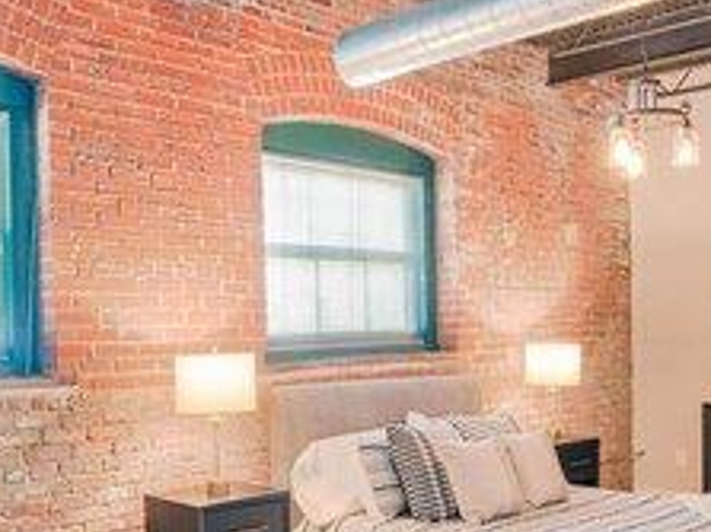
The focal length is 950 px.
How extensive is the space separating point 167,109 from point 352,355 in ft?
6.66

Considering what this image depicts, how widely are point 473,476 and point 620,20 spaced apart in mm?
3997

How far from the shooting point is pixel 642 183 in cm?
846

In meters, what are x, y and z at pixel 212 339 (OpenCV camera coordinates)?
(-0.77, 0.40, 5.06)

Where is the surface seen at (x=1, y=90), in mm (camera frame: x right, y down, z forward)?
(-1630, -794, 4417)

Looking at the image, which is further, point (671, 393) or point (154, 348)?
point (671, 393)

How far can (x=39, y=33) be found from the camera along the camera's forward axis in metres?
4.42

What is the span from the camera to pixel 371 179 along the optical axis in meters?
6.36

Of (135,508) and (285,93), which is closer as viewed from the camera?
(135,508)

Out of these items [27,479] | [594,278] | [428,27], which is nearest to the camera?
[27,479]

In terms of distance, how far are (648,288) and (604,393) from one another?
3.48 ft

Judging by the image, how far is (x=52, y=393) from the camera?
4.29 m

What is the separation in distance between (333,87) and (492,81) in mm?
1687

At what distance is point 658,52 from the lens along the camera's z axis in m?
7.11

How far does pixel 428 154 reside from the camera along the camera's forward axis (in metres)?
6.56

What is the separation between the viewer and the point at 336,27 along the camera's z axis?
5892 millimetres

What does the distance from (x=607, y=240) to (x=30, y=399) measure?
5.35 metres

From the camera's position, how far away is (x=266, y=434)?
521cm

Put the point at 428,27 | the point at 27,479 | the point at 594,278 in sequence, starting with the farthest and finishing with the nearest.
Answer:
1. the point at 594,278
2. the point at 428,27
3. the point at 27,479

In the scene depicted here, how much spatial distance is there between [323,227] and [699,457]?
4.06 meters

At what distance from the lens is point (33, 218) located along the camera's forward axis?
445 centimetres

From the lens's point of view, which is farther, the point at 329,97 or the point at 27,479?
the point at 329,97

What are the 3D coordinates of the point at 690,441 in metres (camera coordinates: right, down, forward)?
(2.84, 1.50, 8.02)
